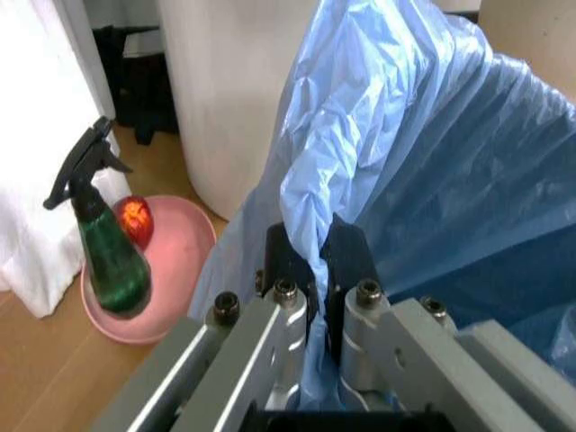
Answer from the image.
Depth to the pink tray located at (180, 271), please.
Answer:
50 cm
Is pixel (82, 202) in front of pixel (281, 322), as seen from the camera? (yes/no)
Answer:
No
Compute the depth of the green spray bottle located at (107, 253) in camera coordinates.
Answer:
38 cm
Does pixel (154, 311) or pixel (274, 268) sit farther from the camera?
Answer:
Pixel (154, 311)
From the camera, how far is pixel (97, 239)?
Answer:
37 cm
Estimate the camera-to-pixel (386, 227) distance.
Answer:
22 cm
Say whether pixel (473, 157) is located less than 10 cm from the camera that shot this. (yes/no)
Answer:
No
